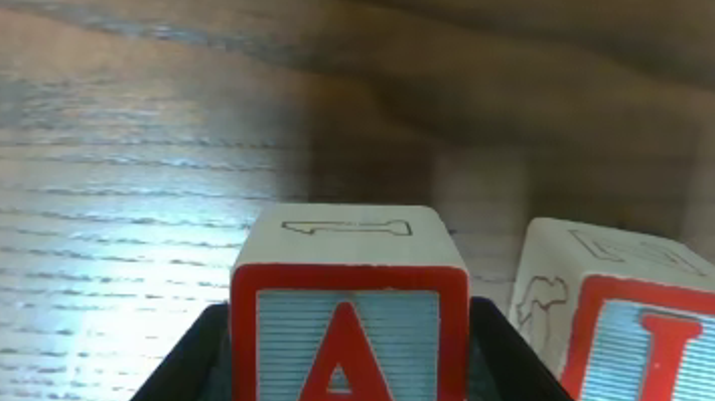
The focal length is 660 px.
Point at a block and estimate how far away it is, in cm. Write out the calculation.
Location: (351, 277)
Edge pixels: (232, 341), (468, 341)
Size in pixels = 468 - 232 = 236 px
Actual size: about 2.8 cm
Depth = focal length * actual size / size in pixels = 660 * 2.8 / 236 = 7.8 cm
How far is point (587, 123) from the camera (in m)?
0.13
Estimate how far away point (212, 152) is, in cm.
12.9
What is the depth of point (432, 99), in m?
0.13
